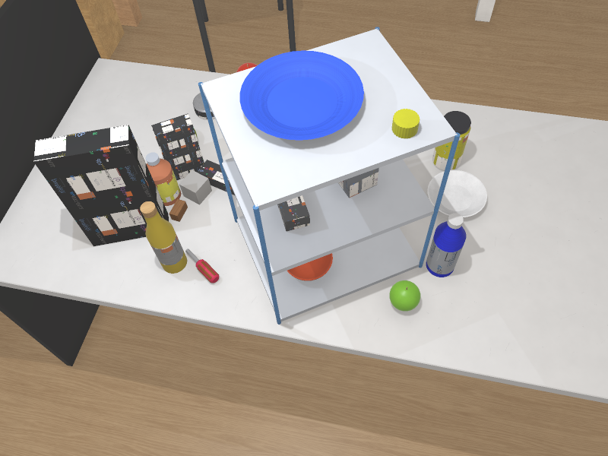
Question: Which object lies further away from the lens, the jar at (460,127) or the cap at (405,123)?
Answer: the jar

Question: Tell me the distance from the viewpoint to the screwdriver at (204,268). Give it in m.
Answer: roughly 1.29 m

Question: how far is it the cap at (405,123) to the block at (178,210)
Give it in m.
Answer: roughly 0.68 m

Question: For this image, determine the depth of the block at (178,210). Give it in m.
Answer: roughly 1.37 m

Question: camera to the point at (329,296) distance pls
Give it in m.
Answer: roughly 1.25 m

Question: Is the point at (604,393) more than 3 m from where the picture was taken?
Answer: nope

